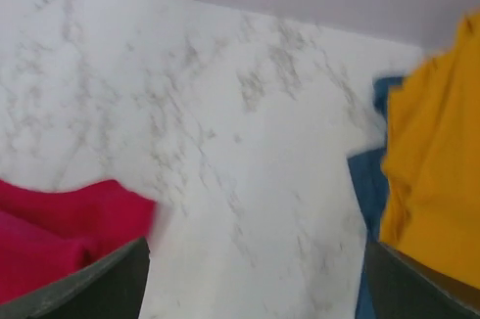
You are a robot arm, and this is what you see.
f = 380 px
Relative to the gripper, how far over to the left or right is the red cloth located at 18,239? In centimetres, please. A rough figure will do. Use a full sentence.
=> The side offset from the fingertips to the red cloth located at 18,239 works out to 19cm left.
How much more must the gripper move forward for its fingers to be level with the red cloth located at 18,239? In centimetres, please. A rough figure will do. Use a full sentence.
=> Along the tool axis, the red cloth located at 18,239 sits beyond the tool tip by 9cm.
